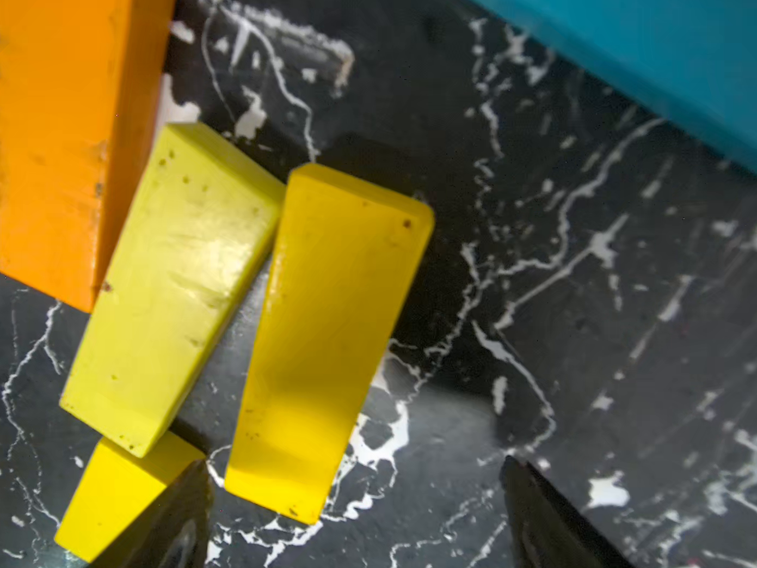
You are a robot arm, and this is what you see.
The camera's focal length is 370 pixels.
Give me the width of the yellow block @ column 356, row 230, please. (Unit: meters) ~0.029 m.
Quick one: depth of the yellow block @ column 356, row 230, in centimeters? ~7.4 cm.
